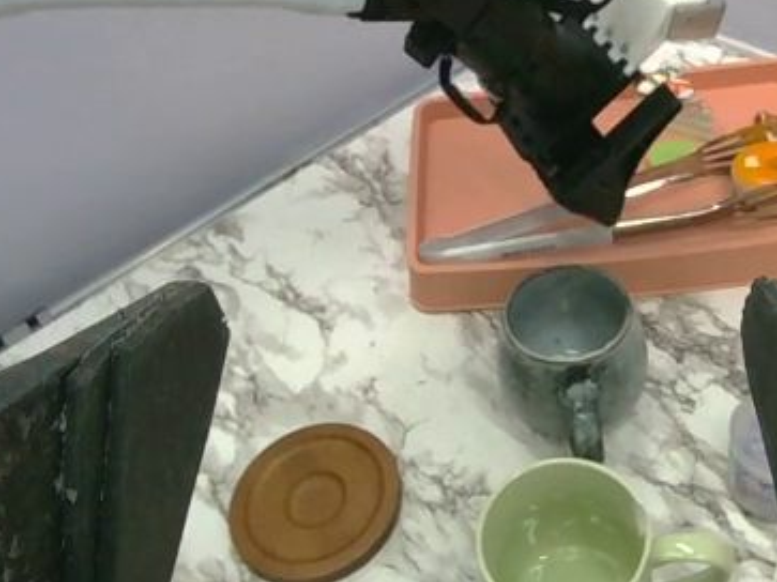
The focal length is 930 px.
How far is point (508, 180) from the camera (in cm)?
78.4
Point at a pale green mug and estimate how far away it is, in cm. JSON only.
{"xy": [570, 550], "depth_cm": 52.2}
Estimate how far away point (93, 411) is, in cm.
10.4
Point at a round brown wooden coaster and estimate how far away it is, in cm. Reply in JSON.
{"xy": [320, 491], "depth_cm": 59.2}
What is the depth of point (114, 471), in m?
0.108
